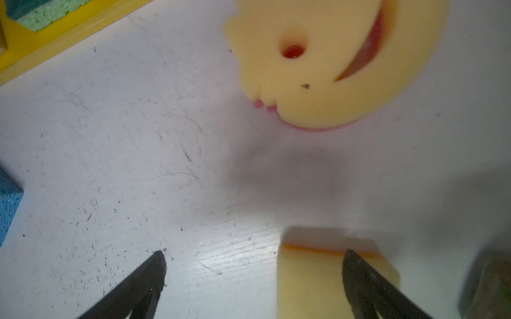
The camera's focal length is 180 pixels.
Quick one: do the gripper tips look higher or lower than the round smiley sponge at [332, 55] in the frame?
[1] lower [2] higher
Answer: [1] lower
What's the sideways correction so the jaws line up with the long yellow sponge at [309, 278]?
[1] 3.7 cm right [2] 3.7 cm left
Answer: [1] 3.7 cm right
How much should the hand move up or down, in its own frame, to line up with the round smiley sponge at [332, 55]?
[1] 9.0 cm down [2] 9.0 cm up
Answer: [2] 9.0 cm up
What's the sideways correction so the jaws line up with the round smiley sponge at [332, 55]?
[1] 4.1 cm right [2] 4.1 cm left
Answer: [1] 4.1 cm right
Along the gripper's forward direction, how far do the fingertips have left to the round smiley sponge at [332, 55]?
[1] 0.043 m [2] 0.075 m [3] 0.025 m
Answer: [1] 0.043 m
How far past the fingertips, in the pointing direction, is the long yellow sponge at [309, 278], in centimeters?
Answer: 0.9 cm
